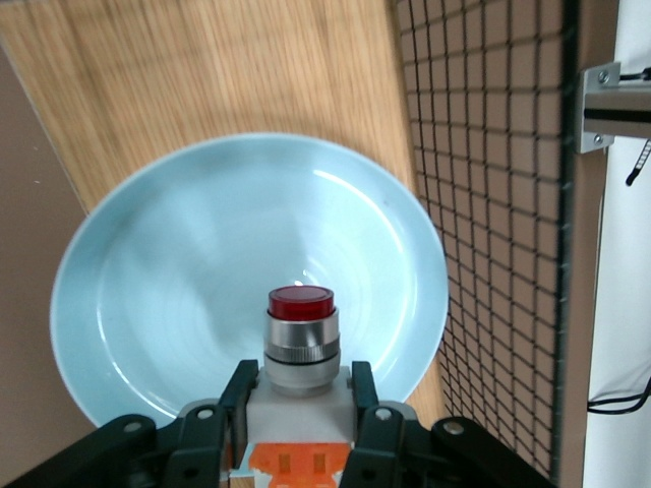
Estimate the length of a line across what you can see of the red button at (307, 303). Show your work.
True size ≈ 2.2 cm
Opposite edges: (270, 303), (333, 303)
Size in pixels = 333 - 270 = 63 px
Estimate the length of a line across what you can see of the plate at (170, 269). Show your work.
True size ≈ 17.1 cm
Opposite edges: (53, 295), (442, 254)
Size in pixels = sqrt((442 - 53)^2 + (295 - 254)^2) = 391 px
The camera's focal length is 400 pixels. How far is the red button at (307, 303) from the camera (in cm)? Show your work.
Depth = focal length * true size / size in pixels = 400 * 2.2 / 63 = 14.0 cm
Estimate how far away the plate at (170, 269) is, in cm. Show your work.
Depth = focal length * true size / size in pixels = 400 * 17.1 / 391 = 17.5 cm
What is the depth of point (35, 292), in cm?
32.7
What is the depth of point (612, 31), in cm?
36.9
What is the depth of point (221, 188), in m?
0.174
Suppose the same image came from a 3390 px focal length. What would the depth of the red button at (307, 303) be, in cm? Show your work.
Depth = focal length * true size / size in pixels = 3390 * 2.2 / 63 = 118.4 cm
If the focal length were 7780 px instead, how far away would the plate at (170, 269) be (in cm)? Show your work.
Depth = focal length * true size / size in pixels = 7780 * 17.1 / 391 = 340.3 cm
